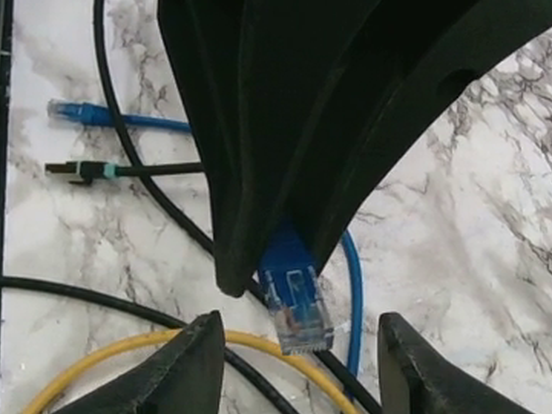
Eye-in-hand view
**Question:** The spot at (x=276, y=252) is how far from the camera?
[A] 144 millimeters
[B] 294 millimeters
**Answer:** A

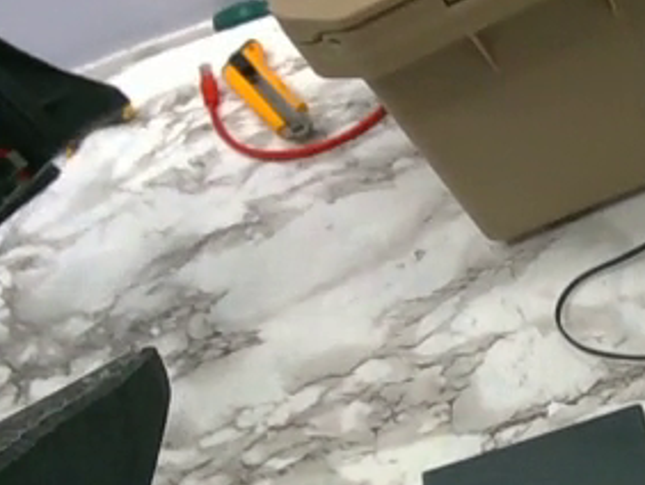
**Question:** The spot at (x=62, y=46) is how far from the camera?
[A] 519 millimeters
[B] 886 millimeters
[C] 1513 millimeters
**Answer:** B

